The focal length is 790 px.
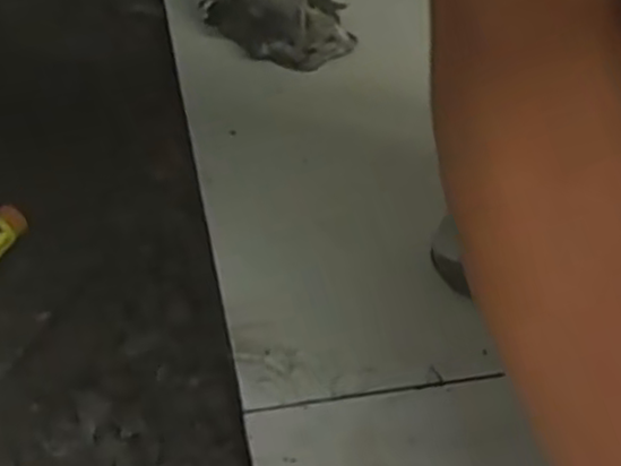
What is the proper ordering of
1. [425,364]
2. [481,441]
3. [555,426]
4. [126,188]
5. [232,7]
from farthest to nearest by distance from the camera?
[232,7] > [126,188] > [425,364] > [481,441] > [555,426]

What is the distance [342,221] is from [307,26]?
10.95 inches

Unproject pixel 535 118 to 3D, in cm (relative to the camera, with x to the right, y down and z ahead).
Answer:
(6.9, -3.5, 24.5)

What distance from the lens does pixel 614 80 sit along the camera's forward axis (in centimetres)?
23.6

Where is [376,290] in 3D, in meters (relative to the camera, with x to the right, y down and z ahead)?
(0.048, 0.042, 0.582)

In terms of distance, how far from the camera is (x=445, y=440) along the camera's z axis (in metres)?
0.484

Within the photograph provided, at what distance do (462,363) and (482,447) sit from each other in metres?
0.069

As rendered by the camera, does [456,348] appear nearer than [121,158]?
Yes

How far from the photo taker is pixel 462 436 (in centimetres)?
48.5

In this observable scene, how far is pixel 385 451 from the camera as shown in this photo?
0.478 m

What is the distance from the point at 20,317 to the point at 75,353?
5.4 cm

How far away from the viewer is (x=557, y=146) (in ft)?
0.806

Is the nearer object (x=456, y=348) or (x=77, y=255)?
(x=456, y=348)

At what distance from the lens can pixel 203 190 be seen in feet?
2.222

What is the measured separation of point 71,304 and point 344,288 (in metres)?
0.201

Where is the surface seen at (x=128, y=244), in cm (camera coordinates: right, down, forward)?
(-14.8, 1.0, 63.7)

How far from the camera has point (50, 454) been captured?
19.15 inches

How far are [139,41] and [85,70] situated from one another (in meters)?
0.078

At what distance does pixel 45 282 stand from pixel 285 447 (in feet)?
0.780

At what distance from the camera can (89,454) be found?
1.582ft

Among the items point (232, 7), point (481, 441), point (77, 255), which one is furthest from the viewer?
point (232, 7)

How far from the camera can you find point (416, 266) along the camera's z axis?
0.595 meters

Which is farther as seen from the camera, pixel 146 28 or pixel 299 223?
pixel 146 28
